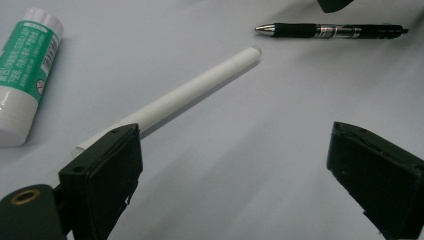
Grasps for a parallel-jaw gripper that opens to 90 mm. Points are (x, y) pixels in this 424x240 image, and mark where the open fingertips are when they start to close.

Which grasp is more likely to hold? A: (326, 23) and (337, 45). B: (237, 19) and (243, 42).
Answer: A

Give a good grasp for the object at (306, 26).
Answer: [[327, 23], [340, 46]]

